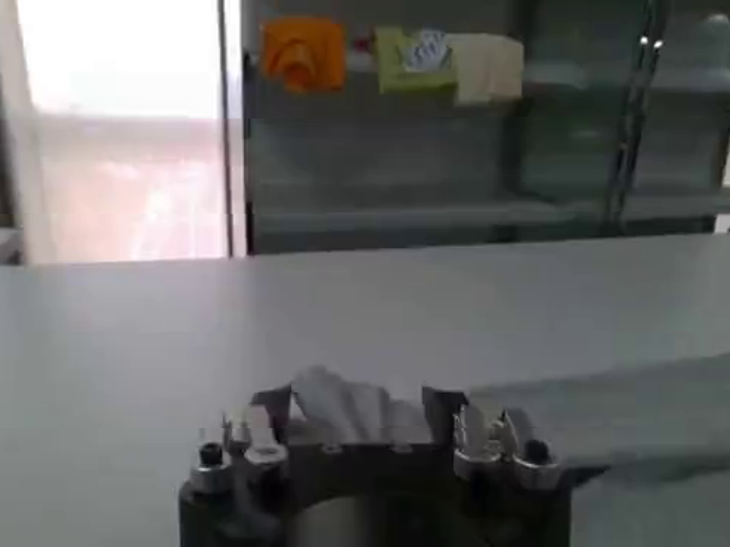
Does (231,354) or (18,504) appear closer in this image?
(18,504)

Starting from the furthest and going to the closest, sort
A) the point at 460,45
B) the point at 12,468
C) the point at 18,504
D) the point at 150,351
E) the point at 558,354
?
the point at 460,45 → the point at 558,354 → the point at 150,351 → the point at 12,468 → the point at 18,504

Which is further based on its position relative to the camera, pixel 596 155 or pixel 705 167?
pixel 705 167

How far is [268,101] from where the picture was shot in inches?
55.42

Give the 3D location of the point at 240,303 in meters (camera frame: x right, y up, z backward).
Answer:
(-0.118, -0.029, -0.454)

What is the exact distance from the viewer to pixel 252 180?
1.00 metres

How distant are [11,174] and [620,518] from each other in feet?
5.83

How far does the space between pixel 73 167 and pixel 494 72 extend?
1278mm

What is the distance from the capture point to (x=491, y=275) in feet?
1.91

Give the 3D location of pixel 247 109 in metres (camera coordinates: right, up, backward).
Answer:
(-0.233, 0.324, -0.957)

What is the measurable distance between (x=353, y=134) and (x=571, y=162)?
2.161ft

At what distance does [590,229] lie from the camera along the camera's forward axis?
140.3cm

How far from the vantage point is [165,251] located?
1640mm

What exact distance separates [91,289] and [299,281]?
0.21 m

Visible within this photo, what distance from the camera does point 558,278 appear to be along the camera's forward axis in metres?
0.58

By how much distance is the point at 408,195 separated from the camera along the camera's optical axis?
144.4 cm

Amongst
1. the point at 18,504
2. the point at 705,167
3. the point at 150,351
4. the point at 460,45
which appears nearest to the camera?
the point at 18,504

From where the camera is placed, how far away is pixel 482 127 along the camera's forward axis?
1.66 meters

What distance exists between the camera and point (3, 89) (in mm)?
1386

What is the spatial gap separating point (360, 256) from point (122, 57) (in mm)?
1263

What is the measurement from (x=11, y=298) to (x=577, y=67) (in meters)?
1.38

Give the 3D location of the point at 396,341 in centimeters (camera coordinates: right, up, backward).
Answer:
(2.4, -5.5, -39.9)

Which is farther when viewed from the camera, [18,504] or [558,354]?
[558,354]
